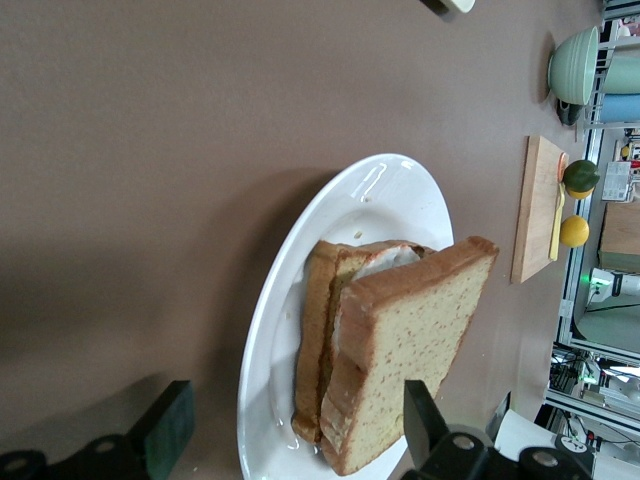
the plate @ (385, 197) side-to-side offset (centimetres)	4.8 right
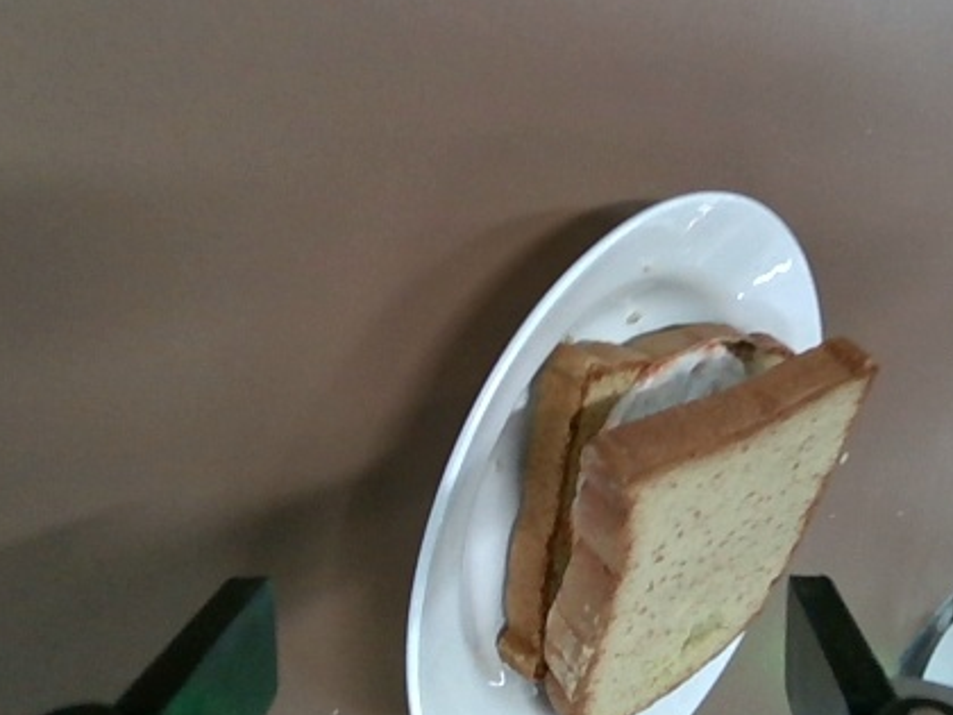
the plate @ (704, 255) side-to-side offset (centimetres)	5.0 right
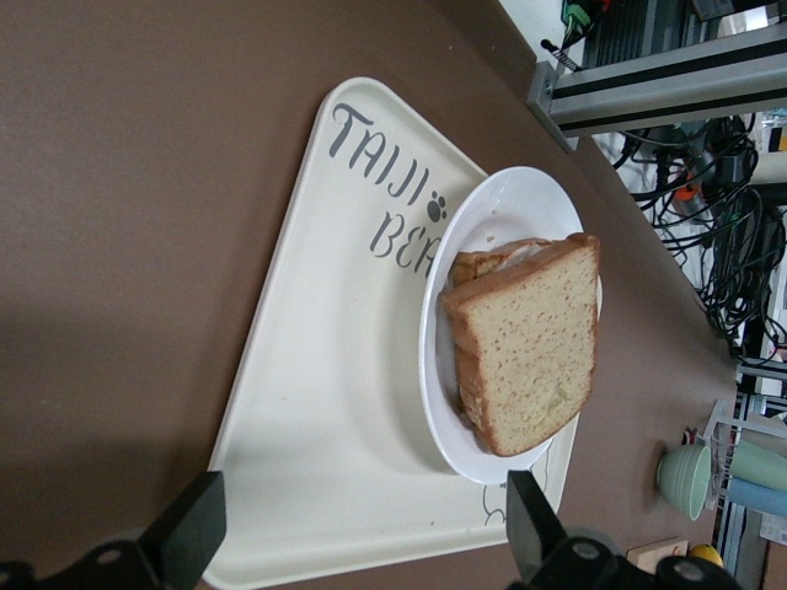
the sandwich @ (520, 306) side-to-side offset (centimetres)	8.6 right
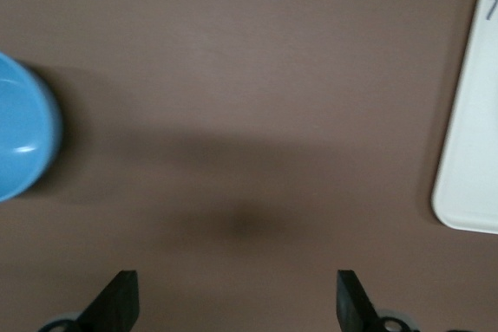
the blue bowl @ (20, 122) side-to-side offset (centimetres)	21.2 left
